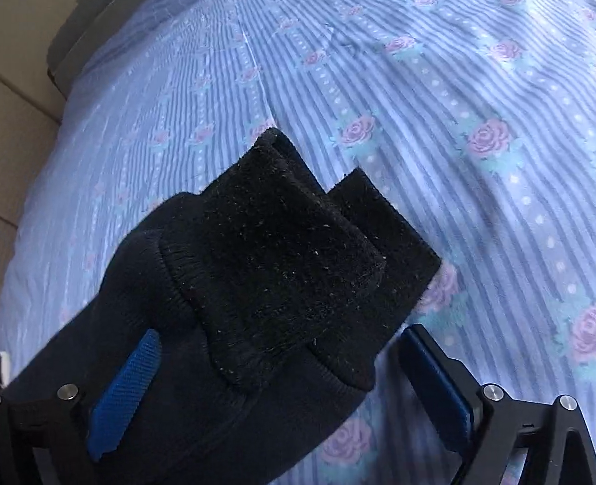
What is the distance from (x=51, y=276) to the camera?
0.282 meters

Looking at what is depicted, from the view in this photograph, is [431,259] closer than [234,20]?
Yes

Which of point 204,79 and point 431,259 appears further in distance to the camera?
point 204,79

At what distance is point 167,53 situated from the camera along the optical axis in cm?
37.8

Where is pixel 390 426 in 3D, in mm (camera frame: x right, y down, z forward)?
(32, 61, 87)

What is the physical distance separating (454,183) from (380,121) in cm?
4.9

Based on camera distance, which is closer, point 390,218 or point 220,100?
point 390,218

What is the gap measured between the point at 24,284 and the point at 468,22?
2.129 feet

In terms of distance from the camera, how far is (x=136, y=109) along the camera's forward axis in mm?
322

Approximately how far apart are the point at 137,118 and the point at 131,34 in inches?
32.33

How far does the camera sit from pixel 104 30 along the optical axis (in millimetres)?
995

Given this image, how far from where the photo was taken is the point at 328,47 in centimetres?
18.0

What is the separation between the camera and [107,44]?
89.9 cm

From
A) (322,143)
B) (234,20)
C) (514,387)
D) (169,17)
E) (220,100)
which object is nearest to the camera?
(514,387)

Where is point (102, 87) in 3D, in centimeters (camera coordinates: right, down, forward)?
(-54.0, -43.4, 65.0)

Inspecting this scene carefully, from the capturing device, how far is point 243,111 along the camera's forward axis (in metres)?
0.194

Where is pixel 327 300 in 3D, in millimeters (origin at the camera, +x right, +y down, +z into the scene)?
(8, 15, 78)

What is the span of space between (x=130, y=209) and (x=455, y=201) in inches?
8.89

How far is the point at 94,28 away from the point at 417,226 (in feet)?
5.614

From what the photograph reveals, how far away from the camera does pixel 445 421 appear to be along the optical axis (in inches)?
2.55

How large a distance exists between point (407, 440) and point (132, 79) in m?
0.592

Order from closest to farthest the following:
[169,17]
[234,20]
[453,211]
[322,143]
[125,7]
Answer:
[453,211] → [322,143] → [234,20] → [169,17] → [125,7]

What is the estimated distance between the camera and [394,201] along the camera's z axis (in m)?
0.116
